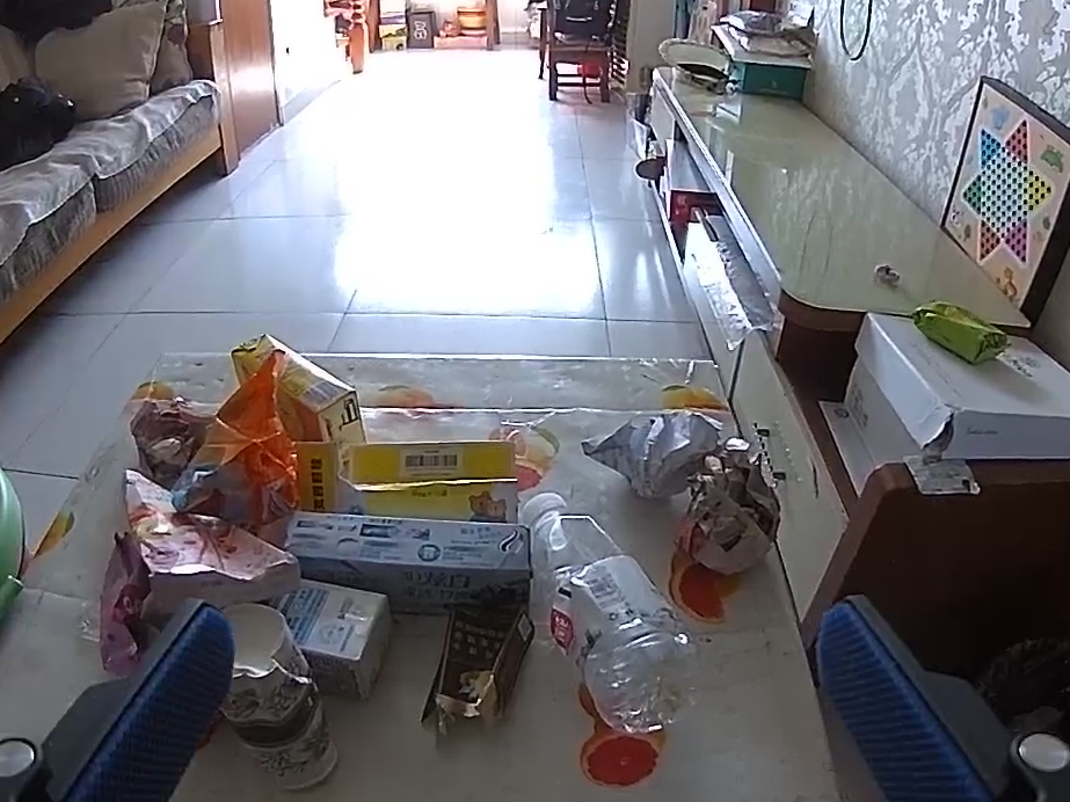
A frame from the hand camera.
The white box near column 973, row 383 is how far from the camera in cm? 69.4 cm.
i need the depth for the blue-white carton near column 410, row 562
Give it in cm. 39.7 cm.
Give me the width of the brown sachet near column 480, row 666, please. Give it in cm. 4.6 cm.
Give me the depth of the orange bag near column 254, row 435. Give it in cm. 42.3 cm.
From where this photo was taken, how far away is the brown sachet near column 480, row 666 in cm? 37.6 cm.
